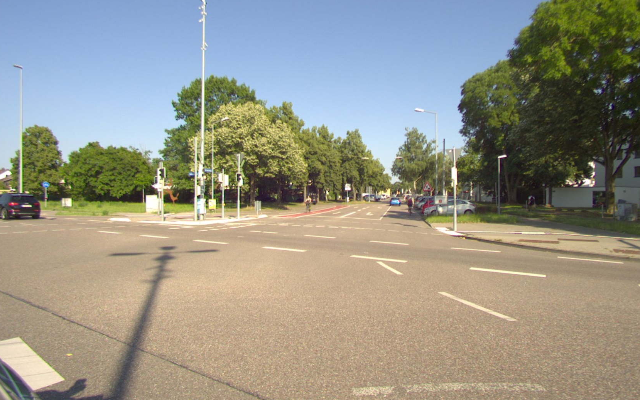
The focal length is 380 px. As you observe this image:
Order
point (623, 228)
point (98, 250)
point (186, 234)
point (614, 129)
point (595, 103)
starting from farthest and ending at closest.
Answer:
point (614, 129), point (595, 103), point (623, 228), point (186, 234), point (98, 250)

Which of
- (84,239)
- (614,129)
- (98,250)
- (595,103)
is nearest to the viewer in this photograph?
(98,250)

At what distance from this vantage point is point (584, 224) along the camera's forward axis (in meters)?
21.2

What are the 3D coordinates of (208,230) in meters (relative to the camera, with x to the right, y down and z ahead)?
(-5.07, 1.36, 17.56)

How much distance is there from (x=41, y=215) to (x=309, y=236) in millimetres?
18789

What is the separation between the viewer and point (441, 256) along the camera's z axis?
10275 mm

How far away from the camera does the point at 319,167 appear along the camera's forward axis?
60382 millimetres

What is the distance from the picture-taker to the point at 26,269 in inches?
302

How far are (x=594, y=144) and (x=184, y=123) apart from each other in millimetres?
59351

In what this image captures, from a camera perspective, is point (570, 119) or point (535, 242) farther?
point (570, 119)

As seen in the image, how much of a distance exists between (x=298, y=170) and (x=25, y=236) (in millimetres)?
28464

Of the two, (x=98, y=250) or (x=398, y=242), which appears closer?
(x=98, y=250)

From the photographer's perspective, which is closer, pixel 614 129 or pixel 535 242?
pixel 535 242

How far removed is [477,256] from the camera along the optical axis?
414 inches

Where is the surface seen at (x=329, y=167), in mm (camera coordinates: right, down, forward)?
(1790, -5711, 70698)

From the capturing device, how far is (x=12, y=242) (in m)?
12.2

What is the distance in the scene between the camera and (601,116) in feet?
96.7

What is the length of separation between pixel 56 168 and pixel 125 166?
22268 millimetres

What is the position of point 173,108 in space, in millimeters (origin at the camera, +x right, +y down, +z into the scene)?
(-23381, -14288, 60944)

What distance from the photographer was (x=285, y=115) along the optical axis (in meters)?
53.7

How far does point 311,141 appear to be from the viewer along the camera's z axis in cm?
6112

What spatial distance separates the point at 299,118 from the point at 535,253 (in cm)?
4481

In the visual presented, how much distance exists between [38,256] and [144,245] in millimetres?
2981
